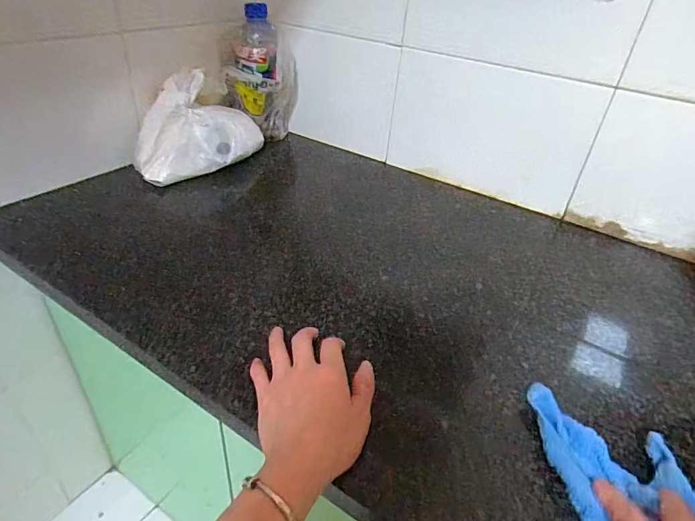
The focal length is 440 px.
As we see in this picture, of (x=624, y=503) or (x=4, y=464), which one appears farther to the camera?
(x=4, y=464)

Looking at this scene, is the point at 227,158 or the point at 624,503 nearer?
the point at 624,503

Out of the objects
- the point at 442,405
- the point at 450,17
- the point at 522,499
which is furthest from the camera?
the point at 450,17

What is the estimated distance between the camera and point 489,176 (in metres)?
0.77

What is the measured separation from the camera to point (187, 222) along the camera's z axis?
2.186 feet

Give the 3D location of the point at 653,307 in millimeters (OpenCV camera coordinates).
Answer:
(389, 59, 561)

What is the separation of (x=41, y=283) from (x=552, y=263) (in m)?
0.66

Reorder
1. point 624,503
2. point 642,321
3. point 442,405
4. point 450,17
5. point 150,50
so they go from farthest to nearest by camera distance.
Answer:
point 150,50 → point 450,17 → point 642,321 → point 442,405 → point 624,503

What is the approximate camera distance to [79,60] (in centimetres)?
66.8

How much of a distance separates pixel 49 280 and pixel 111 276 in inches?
4.06

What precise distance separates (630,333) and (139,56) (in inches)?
33.29

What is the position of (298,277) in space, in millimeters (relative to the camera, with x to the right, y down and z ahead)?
(-61, 21, 551)

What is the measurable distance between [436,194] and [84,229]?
0.54 meters

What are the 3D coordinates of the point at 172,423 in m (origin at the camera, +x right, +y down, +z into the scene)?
(-0.414, 0.386, 1.046)

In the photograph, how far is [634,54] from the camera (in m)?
0.58

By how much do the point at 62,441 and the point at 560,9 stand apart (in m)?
1.19

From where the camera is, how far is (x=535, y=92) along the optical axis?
675 mm

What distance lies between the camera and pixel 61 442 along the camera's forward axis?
3.027 ft

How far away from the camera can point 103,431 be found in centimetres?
96.9

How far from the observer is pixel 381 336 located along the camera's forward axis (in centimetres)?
47.4

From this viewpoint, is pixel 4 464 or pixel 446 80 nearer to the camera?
pixel 446 80

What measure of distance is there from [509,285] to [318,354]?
29.0cm

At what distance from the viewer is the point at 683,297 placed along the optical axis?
581 millimetres
